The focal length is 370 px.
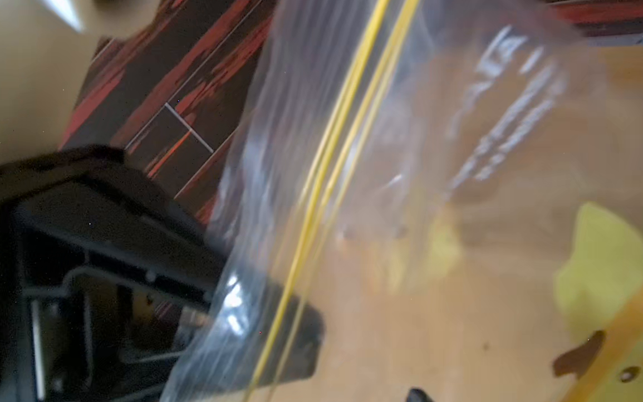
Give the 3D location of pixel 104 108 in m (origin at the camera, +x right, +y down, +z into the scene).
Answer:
(-0.334, -0.133, 0.534)

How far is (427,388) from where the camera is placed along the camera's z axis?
279 mm

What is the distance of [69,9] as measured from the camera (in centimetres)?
7.4

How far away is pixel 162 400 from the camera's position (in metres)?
0.105

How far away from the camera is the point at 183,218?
104 mm

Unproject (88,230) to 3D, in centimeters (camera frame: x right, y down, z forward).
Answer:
(-5.7, 0.7, 8.4)

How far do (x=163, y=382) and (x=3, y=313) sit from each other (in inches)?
1.78

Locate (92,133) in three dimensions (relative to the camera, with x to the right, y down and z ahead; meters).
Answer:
(-0.354, -0.097, 0.534)

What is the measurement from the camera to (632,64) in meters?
0.437

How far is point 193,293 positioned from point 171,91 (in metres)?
0.555

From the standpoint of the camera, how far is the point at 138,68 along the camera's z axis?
544 mm

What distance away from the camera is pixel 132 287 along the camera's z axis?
90mm

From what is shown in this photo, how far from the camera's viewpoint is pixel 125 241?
88 millimetres

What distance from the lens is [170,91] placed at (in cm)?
57.4

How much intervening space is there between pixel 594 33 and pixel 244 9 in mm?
479
